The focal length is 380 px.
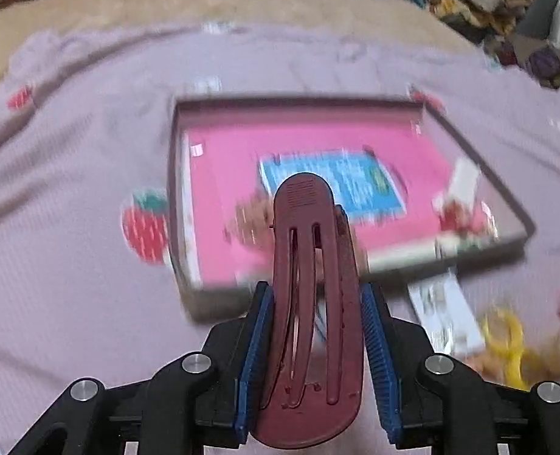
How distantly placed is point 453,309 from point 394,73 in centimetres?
43.5

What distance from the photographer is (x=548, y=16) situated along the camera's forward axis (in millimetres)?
1356

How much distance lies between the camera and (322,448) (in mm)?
188

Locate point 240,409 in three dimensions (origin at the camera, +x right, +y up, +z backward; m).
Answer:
(-0.009, -0.038, -0.072)

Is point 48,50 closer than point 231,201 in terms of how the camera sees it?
No

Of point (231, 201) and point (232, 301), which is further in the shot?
point (231, 201)

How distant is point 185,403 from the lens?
68 millimetres

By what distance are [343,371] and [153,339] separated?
15.8cm

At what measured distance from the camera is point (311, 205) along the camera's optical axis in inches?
5.47

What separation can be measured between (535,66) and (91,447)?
1.812 meters

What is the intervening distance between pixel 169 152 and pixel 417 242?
0.731ft

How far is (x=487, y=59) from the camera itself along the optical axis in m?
0.700

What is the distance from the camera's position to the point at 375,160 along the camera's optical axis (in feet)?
1.236

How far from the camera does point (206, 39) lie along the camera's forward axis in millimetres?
534

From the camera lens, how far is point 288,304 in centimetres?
11.7

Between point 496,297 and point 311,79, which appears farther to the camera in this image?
point 311,79

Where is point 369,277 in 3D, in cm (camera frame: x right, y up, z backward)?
(5.9, -3.4, -24.3)

